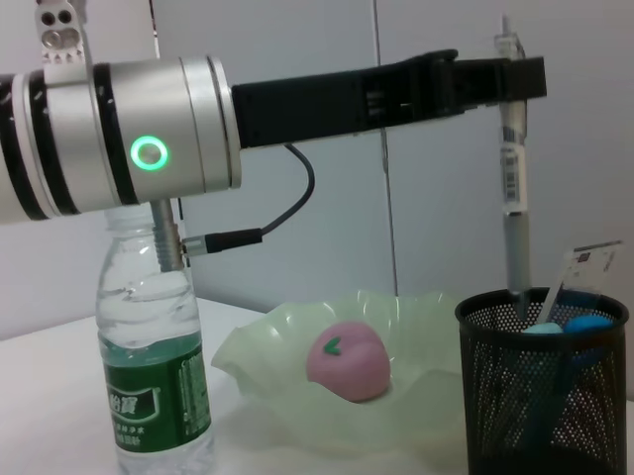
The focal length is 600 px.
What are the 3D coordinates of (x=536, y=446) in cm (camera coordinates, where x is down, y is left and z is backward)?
(10.1, -10.3, -29.4)

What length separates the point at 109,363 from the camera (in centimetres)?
35.8

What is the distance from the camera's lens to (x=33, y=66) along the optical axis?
710mm

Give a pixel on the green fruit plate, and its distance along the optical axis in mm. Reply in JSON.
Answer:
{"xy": [258, 356], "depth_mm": 469}

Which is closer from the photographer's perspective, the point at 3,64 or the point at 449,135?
the point at 449,135

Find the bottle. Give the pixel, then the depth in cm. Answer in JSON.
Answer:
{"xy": [155, 366], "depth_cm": 35.1}

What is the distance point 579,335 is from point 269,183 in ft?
1.512

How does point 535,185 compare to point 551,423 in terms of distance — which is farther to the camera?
point 535,185

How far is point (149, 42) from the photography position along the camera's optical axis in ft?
2.616

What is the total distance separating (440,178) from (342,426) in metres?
0.228

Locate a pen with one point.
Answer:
(513, 188)

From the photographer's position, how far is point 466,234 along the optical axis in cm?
49.8

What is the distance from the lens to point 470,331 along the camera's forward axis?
30.1 centimetres

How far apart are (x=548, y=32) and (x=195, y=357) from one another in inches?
12.55

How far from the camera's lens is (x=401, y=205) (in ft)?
1.782

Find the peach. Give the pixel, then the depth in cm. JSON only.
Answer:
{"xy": [343, 360], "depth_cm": 45.1}

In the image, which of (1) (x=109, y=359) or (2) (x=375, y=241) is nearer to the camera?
(1) (x=109, y=359)

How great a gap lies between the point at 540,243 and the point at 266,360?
0.229 metres

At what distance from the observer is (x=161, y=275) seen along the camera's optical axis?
1.158 feet

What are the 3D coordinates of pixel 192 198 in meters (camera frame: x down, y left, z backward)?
(-0.056, 0.181, -0.830)

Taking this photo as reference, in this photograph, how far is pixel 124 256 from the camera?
1.150 ft
